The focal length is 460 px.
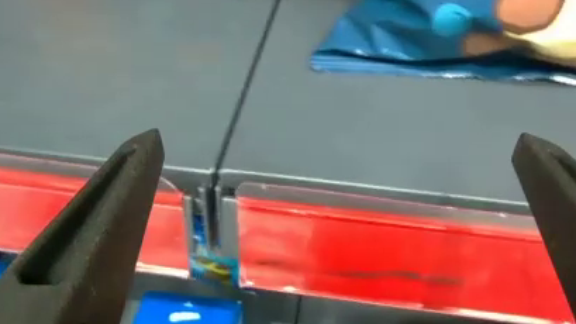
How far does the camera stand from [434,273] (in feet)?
0.57

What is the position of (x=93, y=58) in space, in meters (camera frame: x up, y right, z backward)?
(0.052, -0.098, -0.236)

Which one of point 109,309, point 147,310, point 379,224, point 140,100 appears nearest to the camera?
point 109,309

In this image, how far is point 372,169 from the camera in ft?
0.59

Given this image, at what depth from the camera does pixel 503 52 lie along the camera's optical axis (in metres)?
0.19

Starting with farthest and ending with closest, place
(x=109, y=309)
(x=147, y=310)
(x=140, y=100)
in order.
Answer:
(x=147, y=310) > (x=140, y=100) > (x=109, y=309)

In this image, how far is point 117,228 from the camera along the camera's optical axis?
9.3 centimetres

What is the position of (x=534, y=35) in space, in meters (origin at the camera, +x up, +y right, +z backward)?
(0.050, 0.097, -0.175)

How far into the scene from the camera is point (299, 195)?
174 mm

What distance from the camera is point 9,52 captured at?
0.24 meters

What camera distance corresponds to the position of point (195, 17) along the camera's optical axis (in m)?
0.25

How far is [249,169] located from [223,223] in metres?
0.02

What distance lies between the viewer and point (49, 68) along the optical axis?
233 millimetres

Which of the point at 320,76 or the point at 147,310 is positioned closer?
the point at 320,76

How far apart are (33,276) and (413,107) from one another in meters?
0.16

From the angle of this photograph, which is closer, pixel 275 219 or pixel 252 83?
pixel 275 219

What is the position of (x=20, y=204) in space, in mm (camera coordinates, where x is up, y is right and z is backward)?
(-18, -111, -196)

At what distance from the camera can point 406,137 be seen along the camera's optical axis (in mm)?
189

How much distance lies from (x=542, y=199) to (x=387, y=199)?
6.8 centimetres

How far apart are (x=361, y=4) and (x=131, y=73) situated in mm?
116

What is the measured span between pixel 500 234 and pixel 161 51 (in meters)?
0.18

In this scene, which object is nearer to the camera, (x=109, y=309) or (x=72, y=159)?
(x=109, y=309)

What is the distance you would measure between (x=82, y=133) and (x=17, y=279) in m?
0.14
